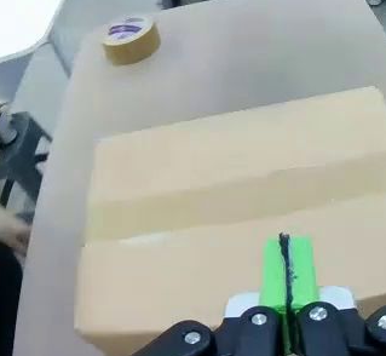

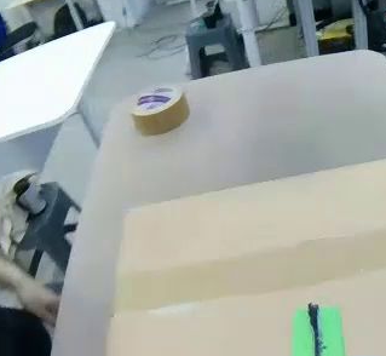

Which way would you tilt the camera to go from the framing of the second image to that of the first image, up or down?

Down

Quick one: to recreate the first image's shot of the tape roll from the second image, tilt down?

Yes

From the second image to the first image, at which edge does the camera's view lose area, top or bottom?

Top

